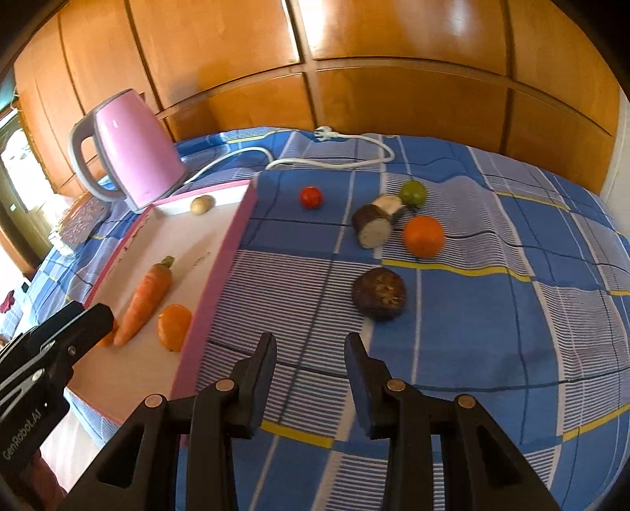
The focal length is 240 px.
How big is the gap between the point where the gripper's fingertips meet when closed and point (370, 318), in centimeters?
6.6

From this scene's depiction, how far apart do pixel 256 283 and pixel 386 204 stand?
0.147m

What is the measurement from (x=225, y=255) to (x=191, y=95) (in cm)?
46.6

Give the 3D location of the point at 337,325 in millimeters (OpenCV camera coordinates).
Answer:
(21, 38, 179)

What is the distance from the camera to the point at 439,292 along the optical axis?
0.180 m

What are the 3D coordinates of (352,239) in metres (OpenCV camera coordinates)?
(0.043, -0.034, 0.237)

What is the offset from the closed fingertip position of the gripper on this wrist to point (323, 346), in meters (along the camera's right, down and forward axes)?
(0.009, 0.016, 0.040)

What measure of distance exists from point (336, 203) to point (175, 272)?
201 millimetres

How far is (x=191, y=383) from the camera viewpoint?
15.0 centimetres

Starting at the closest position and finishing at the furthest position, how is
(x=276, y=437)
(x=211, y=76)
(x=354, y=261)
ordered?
(x=276, y=437) < (x=354, y=261) < (x=211, y=76)

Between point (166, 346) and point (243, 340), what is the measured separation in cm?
6.5

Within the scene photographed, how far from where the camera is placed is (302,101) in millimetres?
382

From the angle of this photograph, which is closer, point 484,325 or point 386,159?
point 484,325

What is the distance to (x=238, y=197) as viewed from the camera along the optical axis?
0.302 meters

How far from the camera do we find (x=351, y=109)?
375mm

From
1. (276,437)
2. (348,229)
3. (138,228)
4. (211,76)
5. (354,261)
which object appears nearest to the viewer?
(276,437)

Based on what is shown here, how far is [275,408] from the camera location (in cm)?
14.3

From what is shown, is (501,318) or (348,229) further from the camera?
(348,229)

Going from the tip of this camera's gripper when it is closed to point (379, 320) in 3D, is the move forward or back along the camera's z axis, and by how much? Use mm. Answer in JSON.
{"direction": "forward", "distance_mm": 42}

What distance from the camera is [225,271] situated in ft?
0.713

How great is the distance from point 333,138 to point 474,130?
0.932ft

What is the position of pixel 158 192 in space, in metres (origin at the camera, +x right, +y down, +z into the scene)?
(-0.279, -0.151, 0.364)

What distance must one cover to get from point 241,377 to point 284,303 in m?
0.117

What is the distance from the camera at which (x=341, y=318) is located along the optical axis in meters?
0.182

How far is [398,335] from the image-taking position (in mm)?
165

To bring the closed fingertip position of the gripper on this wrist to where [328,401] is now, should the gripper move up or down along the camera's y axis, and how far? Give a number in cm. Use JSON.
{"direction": "down", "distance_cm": 4.6}

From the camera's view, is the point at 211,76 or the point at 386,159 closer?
the point at 386,159
